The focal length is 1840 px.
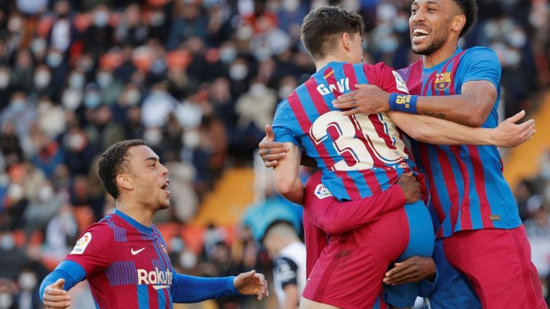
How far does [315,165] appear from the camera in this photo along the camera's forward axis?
11648mm

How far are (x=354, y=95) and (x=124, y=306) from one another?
2122 mm

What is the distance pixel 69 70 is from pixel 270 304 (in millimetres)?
16745

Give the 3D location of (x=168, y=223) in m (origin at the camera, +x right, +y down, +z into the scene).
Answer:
(-1.77, 1.14, 30.53)

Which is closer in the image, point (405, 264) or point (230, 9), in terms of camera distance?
point (405, 264)

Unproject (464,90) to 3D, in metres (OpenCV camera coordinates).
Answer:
(1.15, -0.39, 11.17)

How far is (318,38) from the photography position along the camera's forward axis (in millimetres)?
11562

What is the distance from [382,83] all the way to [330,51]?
0.45m

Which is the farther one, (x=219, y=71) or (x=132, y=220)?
(x=219, y=71)

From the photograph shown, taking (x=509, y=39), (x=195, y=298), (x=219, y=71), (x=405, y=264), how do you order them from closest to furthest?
(x=405, y=264) < (x=195, y=298) < (x=509, y=39) < (x=219, y=71)

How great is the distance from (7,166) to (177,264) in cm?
974

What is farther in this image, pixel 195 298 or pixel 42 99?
pixel 42 99

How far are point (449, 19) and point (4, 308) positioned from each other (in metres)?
17.0

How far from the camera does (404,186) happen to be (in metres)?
10.9

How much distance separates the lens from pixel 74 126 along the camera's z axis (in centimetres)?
3497

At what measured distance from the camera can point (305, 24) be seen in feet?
38.6

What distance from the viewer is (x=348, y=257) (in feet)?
35.8

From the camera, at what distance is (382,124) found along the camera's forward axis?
11125mm

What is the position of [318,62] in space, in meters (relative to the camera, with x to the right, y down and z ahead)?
(0.28, -0.59, 11.70)

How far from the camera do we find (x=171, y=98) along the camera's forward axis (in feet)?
110

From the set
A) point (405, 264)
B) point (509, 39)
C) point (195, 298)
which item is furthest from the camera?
point (509, 39)

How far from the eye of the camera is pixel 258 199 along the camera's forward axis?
29.3 m

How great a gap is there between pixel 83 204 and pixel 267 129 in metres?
20.8
